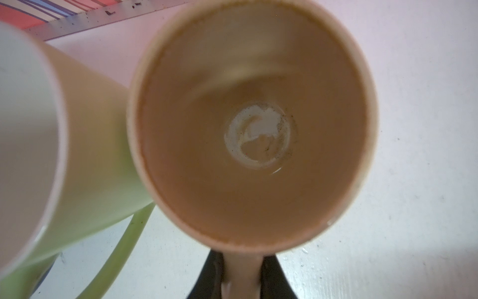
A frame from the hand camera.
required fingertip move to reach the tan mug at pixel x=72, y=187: Left by 0.05 metres, up by 0.05 metres, back by 0.02 metres.
